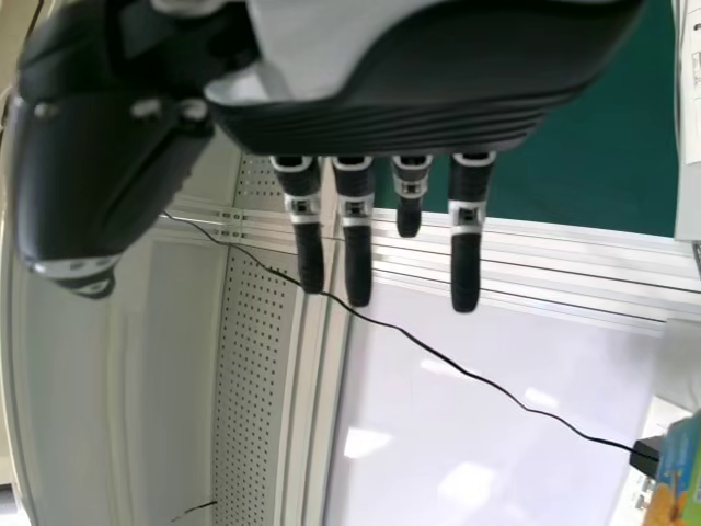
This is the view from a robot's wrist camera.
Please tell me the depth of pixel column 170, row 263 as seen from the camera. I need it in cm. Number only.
79.0

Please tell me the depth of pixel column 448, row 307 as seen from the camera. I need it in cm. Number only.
60.5

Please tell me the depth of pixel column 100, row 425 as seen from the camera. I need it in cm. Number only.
64.5

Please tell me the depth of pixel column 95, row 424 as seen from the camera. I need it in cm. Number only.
63.8

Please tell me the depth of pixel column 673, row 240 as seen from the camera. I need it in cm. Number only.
42.9

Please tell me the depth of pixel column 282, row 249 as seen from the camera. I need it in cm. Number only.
79.4

